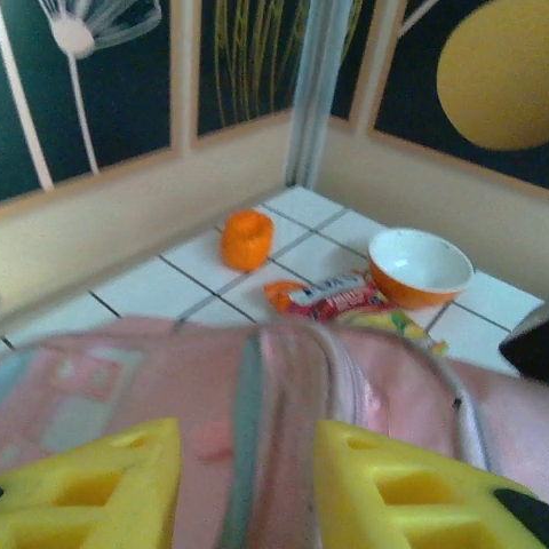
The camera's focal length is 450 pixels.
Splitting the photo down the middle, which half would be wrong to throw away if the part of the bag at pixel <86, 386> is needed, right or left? left
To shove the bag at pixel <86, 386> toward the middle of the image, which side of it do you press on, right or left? left
